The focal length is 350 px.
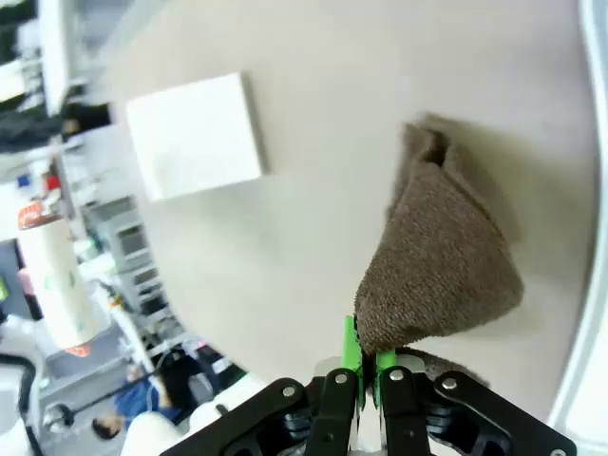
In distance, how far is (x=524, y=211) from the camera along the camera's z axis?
0.175 meters

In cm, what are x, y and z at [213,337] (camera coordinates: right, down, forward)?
(-16.0, 18.6, 61.8)

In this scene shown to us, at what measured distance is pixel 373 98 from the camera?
0.224 metres

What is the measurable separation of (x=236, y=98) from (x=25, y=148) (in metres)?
2.006

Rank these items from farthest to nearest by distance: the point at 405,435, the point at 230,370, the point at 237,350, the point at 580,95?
1. the point at 230,370
2. the point at 237,350
3. the point at 580,95
4. the point at 405,435

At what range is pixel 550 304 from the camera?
0.589 ft

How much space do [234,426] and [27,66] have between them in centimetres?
482.9

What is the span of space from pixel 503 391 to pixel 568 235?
0.140 metres

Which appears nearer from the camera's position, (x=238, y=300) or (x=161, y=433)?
(x=238, y=300)

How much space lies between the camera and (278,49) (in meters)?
0.265

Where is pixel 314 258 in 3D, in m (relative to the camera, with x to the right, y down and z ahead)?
(0.015, 0.019, 0.330)

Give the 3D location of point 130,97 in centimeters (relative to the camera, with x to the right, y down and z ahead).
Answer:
(-29.2, -24.5, 52.0)

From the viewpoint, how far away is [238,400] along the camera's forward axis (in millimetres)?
660

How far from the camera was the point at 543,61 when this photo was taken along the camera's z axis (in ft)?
0.446

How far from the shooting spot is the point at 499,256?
0.121 meters

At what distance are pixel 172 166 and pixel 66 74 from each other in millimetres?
1111

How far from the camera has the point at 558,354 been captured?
18.2cm

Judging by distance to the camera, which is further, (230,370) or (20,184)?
(20,184)

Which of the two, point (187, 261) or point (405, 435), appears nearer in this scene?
point (405, 435)

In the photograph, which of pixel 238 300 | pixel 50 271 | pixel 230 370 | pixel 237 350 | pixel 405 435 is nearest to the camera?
pixel 405 435

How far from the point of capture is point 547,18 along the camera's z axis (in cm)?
12.2

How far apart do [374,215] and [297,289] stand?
0.141 metres

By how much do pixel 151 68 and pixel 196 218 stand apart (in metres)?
0.232
